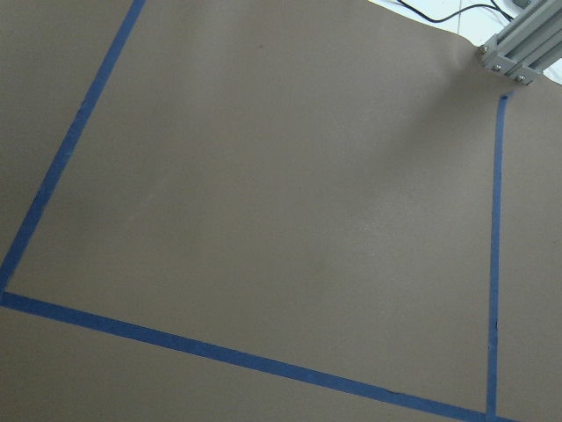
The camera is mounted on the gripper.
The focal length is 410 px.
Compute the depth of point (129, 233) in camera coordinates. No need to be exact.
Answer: 310 mm
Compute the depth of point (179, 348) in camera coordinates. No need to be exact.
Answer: 294 mm
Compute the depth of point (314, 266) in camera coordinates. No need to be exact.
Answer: 340 mm
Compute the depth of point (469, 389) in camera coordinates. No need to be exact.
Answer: 338 mm
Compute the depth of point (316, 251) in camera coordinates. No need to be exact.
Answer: 346 mm
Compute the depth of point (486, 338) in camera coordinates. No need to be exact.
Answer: 358 mm
